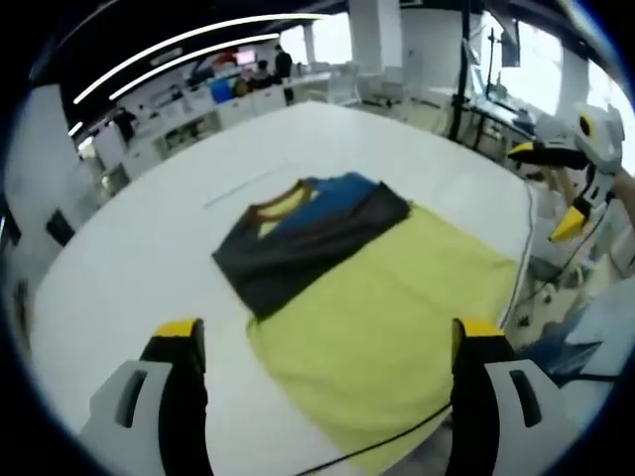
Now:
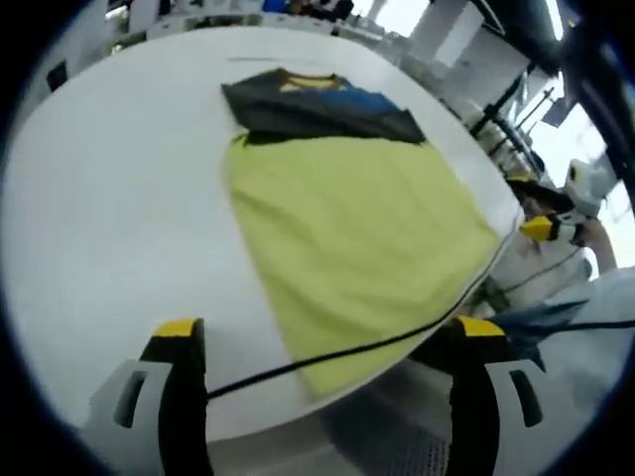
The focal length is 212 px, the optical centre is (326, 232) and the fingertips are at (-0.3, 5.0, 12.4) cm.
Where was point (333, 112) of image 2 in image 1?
[313, 243]
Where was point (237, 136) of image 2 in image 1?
[248, 320]
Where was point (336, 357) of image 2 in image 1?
[377, 447]
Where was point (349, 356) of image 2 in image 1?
[386, 443]
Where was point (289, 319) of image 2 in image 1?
[337, 438]
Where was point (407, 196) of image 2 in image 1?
[407, 298]
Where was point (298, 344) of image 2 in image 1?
[346, 447]
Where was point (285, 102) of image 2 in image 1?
[269, 259]
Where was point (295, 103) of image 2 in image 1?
[277, 255]
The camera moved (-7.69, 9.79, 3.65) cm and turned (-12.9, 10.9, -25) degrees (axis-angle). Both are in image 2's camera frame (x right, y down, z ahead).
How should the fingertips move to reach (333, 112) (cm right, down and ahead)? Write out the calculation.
Same point in image 1: (313, 243)
Lens distortion: too large to triangulate
Depth ≈ 27.0 cm
Right of the camera ≈ 1.1 cm
Down from the camera ≈ -17.3 cm
From the fingertips = (right, down, depth) − fingertips = (1.1, -17.3, 27.0) − (-0.3, 5.0, 12.4) = (1.4, -22.3, 14.6) cm
Between the fingers? no
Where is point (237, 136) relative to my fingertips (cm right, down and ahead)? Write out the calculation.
Same point in image 1: (248, 320)
Lens distortion: too large to triangulate
Depth ≈ 19.2 cm
Right of the camera ≈ -9.4 cm
Down from the camera ≈ -10.1 cm
From the fingertips = (right, down, depth) − fingertips = (-9.4, -10.1, 19.2) − (-0.3, 5.0, 12.4) = (-9.1, -15.1, 6.8) cm
Between the fingers? no
